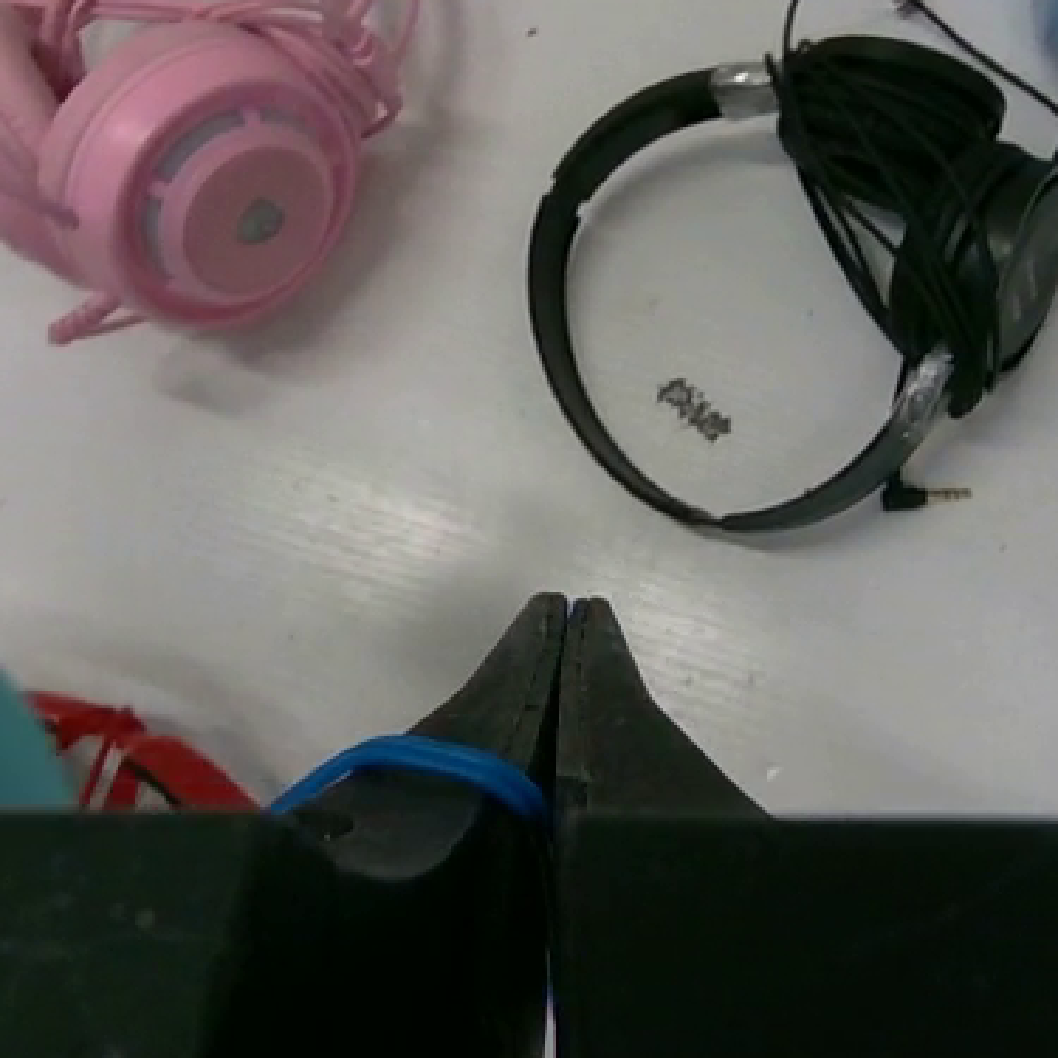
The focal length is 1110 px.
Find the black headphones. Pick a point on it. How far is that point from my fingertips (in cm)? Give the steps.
Where the fingertips would meet: pixel (568, 622), depth ≈ 14.9 cm
Black headphones: pixel (890, 122), depth ≈ 32.2 cm
Ahead = object depth − fingertip depth = 32.2 − 14.9 = 17.3 cm
Right of the fingertips ≈ 8.7 cm
Down from the fingertips ≈ -12.3 cm
Straight-line distance = √(ahead² + right² + down²) = √(17.3² + 8.7² + (-12.3)²) = 22.9 cm
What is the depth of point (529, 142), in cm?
41.9
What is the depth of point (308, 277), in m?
0.410
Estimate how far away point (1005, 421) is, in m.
0.360
